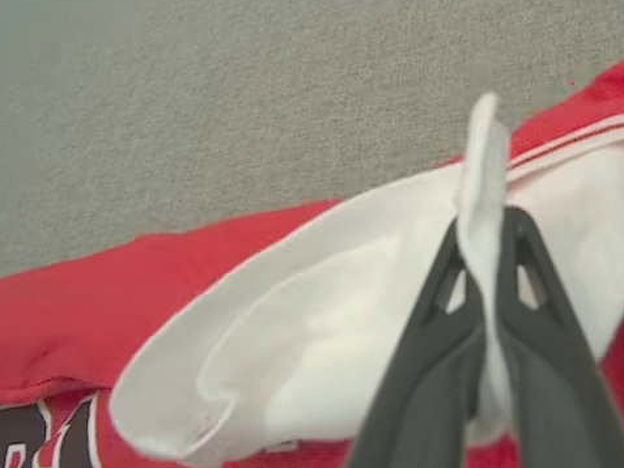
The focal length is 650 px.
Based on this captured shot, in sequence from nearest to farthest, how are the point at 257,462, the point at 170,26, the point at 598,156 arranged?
the point at 598,156 < the point at 257,462 < the point at 170,26

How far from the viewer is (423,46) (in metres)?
0.25

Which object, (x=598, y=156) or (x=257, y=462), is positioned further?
(x=257, y=462)

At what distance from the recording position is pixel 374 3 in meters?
0.28

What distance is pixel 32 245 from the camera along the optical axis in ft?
1.09

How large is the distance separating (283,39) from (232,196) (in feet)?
0.28

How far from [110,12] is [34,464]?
0.29m

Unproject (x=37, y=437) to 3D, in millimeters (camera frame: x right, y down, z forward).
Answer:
(-96, 72, 265)

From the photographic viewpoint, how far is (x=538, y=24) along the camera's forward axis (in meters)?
0.22

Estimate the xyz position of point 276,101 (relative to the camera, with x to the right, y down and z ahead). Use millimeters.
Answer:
(-15, -57, 281)

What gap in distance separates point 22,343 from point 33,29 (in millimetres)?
320

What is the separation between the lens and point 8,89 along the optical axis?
45.7cm

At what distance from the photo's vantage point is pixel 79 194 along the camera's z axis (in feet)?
1.09

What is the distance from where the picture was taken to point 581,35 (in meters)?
0.20

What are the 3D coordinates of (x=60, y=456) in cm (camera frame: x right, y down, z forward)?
(-8.3, 7.5, 25.1)

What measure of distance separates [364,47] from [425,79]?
42mm

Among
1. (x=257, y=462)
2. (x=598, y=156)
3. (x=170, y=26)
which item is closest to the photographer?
(x=598, y=156)

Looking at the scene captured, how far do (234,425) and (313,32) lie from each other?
0.621 ft

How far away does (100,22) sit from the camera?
1.427ft

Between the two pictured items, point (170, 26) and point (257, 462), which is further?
point (170, 26)

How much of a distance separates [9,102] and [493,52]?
1.081 feet

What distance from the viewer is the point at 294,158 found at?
10.06 inches
